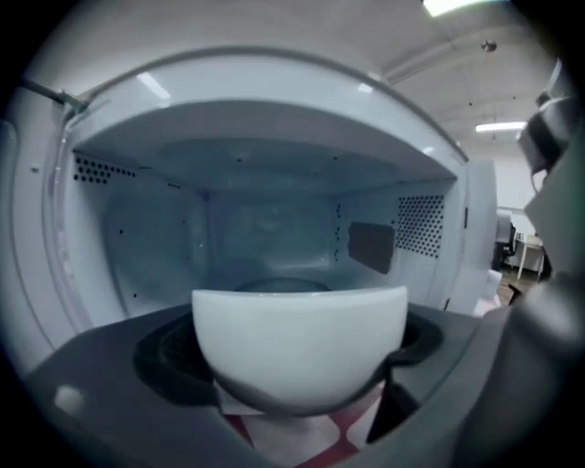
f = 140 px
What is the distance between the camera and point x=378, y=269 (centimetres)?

~18.7 centimetres.

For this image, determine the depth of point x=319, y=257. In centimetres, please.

~32.7 centimetres.

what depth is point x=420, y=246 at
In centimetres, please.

~12.2 centimetres.

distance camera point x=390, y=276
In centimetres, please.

~16.4 centimetres.

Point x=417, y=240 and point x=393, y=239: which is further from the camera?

Point x=393, y=239.

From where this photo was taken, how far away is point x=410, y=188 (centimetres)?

~12.8 centimetres.

